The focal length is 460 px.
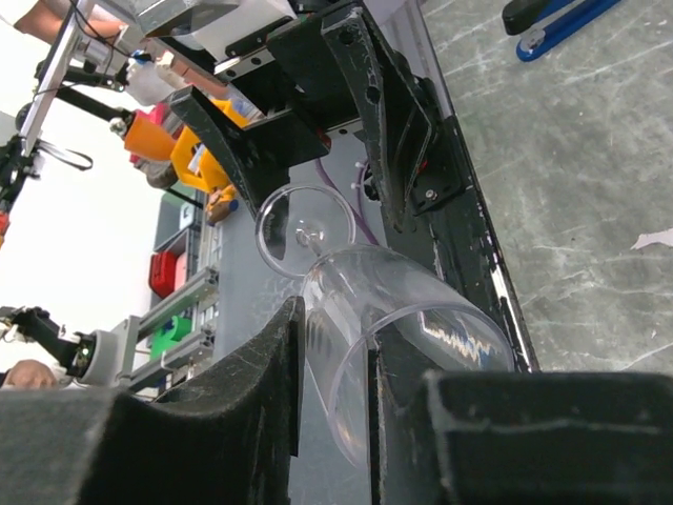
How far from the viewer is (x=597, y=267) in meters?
0.366

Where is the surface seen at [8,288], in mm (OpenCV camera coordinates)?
(-1725, 191, 2471)

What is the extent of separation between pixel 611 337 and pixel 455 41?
1.429 ft

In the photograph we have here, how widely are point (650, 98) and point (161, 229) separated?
3034 millimetres

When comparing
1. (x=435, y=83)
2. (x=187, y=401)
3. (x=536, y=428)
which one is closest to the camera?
(x=536, y=428)

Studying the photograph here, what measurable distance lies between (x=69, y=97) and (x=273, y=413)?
1501mm

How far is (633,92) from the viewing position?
0.395 metres

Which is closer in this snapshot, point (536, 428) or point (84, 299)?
point (536, 428)

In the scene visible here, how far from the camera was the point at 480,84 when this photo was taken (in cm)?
53.7

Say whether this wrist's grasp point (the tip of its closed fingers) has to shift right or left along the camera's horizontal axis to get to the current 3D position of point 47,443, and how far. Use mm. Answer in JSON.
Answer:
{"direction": "left", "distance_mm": 21}

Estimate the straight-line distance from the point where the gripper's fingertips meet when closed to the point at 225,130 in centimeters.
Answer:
19.0

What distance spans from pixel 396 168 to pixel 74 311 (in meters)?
2.819

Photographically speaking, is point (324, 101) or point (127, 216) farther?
point (127, 216)

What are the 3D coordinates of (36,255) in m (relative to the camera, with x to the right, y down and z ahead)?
(-1.670, 0.014, 2.606)

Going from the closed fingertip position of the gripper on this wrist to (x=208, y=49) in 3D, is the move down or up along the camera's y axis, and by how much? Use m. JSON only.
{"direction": "up", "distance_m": 0.133}

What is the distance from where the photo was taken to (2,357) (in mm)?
906

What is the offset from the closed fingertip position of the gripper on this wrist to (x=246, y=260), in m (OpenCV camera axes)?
(-0.153, -0.005, 0.634)

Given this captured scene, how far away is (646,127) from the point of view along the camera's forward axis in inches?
14.80

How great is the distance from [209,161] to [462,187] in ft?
1.865

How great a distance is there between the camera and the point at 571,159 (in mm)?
417

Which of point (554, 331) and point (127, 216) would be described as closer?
point (554, 331)

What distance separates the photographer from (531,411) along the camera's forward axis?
31 millimetres

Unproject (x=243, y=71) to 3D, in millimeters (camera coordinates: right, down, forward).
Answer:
(-56, -109, 277)

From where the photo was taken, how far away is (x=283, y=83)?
29.3 cm

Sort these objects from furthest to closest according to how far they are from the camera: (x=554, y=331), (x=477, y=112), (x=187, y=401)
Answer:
(x=477, y=112)
(x=554, y=331)
(x=187, y=401)

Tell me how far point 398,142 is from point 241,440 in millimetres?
231

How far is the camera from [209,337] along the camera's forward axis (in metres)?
0.772
